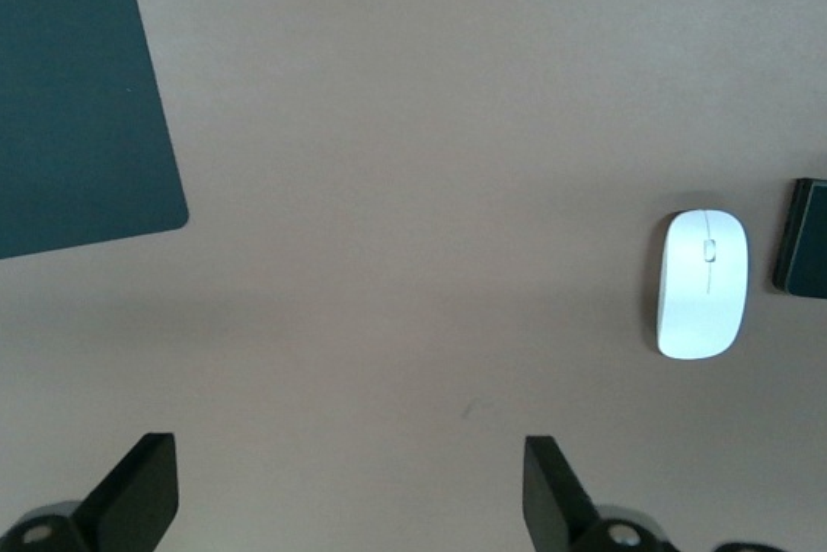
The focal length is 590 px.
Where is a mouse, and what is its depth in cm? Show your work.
Location: (705, 246)
Opposite edges: (697, 359), (710, 208)
Apparent size = sqrt((710 - 697)^2 + (359 - 208)^2) = 152 px
Real size ≈ 11.2 cm
Distance = focal length * real size / apparent size = 590 * 11.2 / 152 = 43.5 cm
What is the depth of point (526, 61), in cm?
40.5
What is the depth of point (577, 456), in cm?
47.2
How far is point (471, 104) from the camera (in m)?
0.412
